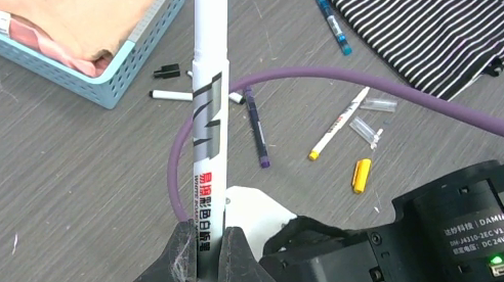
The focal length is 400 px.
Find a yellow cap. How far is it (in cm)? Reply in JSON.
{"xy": [361, 173], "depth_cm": 47.5}
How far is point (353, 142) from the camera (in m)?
0.50
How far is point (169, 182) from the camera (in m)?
0.47
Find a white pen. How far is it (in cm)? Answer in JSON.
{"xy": [211, 78], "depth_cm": 10.8}
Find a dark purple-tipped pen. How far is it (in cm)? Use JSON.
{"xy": [256, 126], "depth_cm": 49.2}
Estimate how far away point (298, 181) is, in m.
0.48
